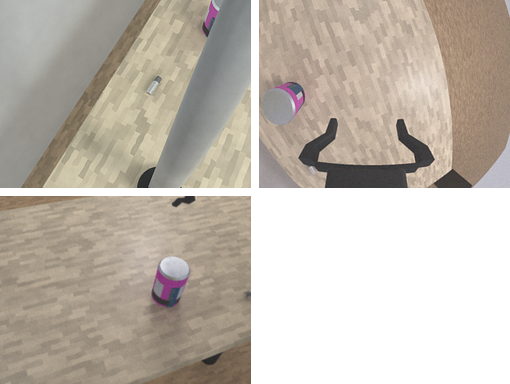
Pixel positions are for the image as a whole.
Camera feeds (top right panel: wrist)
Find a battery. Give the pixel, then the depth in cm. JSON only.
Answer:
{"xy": [312, 170], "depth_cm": 33.3}

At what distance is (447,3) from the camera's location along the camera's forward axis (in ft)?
4.162

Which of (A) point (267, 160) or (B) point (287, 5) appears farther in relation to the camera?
(A) point (267, 160)

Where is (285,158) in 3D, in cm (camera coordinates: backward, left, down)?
(-30.8, 30.1, 20.4)

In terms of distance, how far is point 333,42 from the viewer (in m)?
0.305

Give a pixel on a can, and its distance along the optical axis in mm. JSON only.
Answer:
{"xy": [283, 103], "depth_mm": 194}

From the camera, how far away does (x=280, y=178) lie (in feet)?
1.860

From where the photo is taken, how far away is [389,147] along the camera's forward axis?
0.431m

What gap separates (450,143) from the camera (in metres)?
0.557

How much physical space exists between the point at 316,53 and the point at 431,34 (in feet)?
1.166

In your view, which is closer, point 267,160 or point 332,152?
point 332,152

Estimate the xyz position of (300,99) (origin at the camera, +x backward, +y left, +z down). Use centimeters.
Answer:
(-25.1, 17.8, 1.2)

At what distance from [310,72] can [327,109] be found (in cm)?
10.5

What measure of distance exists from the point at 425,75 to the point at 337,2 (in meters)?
0.338

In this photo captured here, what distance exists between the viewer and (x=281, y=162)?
0.997ft

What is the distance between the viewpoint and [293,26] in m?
0.256

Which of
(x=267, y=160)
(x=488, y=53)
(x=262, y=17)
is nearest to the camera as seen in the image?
(x=262, y=17)

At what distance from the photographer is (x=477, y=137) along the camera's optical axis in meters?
2.077

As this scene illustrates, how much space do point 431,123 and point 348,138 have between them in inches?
11.78
